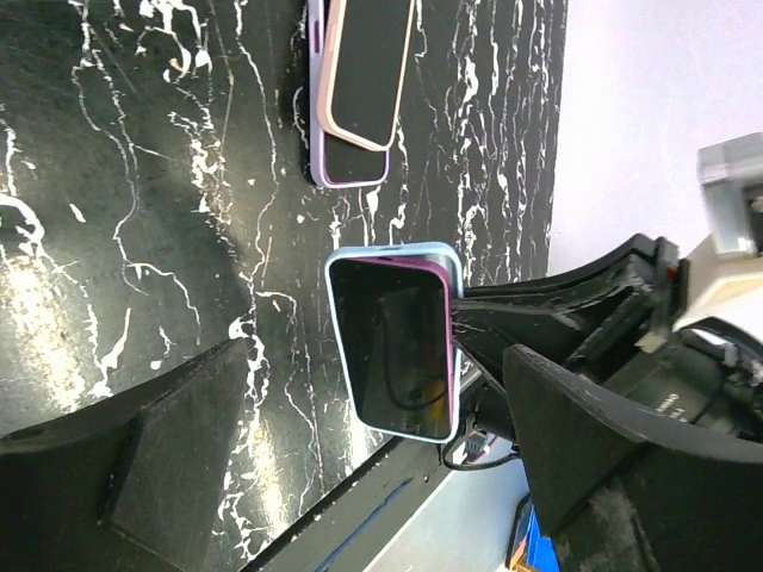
Can you tell me the distance from the gripper's fingers to the blue case at pixel (430, 250)? In centimetres, please.
Answer: 11.4
How long is a straight line from the fingertips to the slim purple phone at pixel (390, 300)? In centimetres, please.
Answer: 12.1
